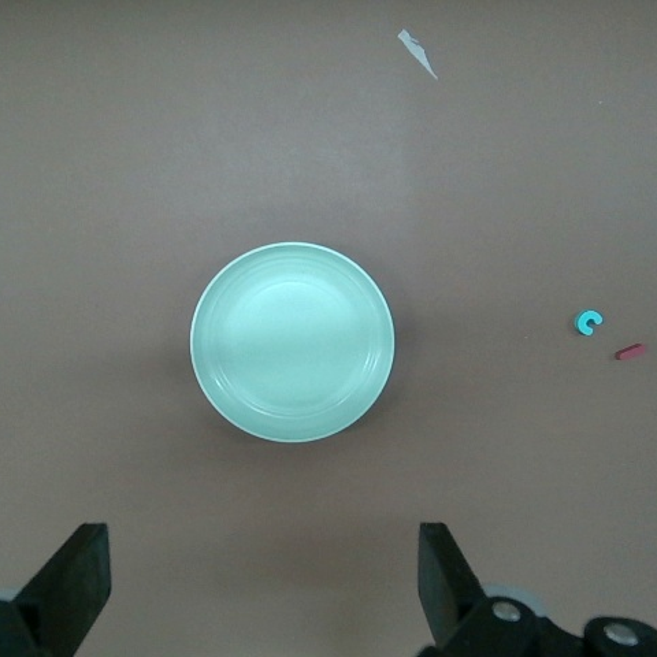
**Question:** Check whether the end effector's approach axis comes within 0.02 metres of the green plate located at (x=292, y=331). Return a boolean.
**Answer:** False

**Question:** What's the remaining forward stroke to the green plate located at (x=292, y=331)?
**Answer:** Around 14.9 inches forward.

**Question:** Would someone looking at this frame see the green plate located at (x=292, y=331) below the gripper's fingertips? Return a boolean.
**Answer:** False.

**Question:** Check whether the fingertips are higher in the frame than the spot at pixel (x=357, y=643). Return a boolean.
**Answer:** True.

